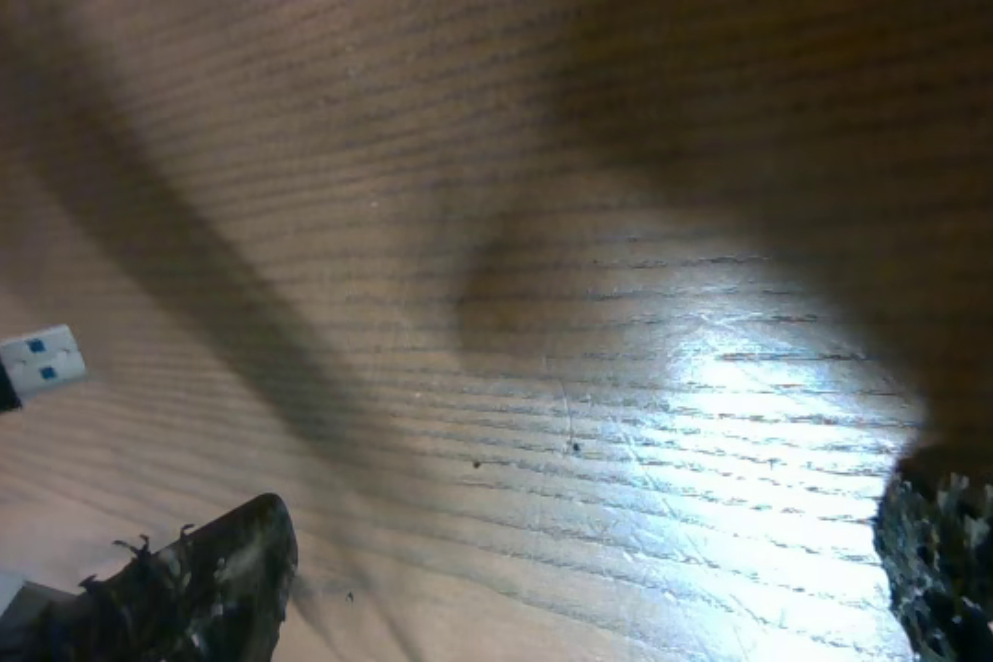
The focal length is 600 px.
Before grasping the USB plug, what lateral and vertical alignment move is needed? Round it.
Left: 13 cm; up: 1 cm.
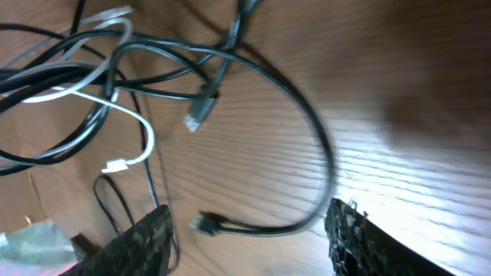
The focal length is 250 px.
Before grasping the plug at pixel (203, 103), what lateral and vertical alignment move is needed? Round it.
Left: 3 cm; up: 2 cm.
